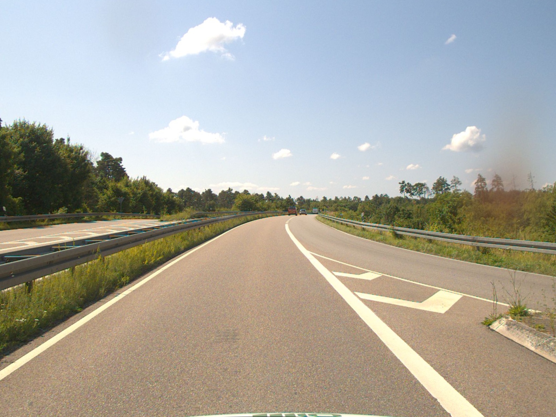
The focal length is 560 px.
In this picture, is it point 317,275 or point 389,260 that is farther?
point 389,260

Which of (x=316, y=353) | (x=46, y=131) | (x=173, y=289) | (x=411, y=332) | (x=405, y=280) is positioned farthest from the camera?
(x=46, y=131)

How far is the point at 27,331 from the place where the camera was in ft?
21.5

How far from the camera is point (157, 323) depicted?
24.2ft

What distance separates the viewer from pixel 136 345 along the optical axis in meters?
6.13

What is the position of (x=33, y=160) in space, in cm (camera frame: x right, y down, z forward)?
(-2117, -396, 4808)

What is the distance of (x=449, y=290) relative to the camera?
1062 cm

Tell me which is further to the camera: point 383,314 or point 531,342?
point 383,314

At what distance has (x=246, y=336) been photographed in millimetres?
6613

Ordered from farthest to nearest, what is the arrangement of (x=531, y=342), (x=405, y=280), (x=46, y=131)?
(x=46, y=131) → (x=405, y=280) → (x=531, y=342)

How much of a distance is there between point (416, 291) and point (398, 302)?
139 cm

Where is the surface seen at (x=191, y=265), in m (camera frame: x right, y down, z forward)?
(-2.23, 1.39, 14.43)

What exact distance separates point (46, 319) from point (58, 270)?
1623mm

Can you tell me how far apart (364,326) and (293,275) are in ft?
18.0

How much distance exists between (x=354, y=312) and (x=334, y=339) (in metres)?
1.71

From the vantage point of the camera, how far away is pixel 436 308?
869cm

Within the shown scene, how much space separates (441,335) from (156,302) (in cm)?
438

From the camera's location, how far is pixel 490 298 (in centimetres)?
974

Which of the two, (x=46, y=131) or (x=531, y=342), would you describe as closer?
(x=531, y=342)

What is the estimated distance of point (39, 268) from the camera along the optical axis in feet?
25.9

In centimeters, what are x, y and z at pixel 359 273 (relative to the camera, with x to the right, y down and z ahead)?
(190, 146, 1322)

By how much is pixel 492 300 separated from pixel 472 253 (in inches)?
393

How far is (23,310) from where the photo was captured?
23.3 ft
